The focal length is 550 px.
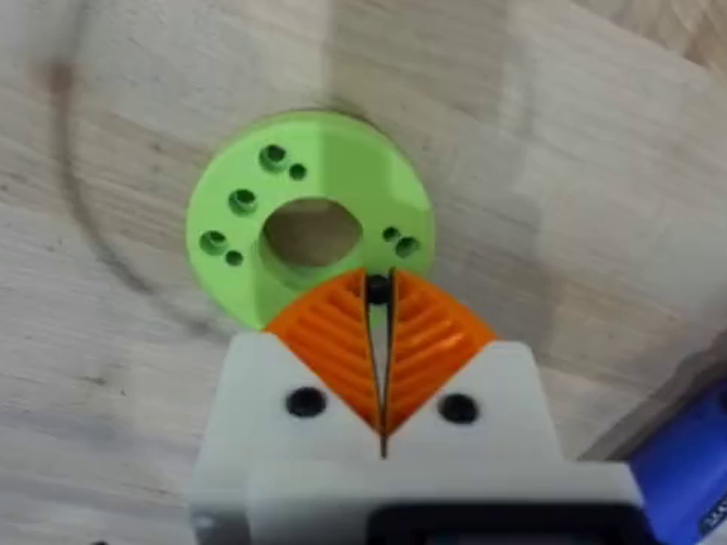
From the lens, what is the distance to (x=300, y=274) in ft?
0.705

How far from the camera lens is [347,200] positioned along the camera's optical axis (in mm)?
190

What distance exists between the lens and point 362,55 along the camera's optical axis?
7.31 inches

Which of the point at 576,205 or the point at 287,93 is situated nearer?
the point at 287,93

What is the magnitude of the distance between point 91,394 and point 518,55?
8.84 inches

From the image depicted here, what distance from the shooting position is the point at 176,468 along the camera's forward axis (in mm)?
274

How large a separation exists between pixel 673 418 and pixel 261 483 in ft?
0.795

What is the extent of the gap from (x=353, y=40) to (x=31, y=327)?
0.173m

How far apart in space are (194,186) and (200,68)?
0.042m

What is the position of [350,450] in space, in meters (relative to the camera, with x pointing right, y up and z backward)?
(-0.003, -0.042, -0.131)

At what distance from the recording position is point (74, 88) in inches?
7.25

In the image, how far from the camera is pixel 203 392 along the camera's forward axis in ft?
0.825

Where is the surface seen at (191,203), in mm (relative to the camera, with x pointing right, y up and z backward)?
(-58, 23, -188)

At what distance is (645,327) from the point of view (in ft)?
0.827

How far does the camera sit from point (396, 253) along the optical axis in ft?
0.659

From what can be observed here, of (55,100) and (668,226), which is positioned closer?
(55,100)

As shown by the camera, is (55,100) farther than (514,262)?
No

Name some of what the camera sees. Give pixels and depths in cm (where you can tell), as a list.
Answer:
- small dark screw (374, 285)
- green disc (241, 205): 19.2 cm
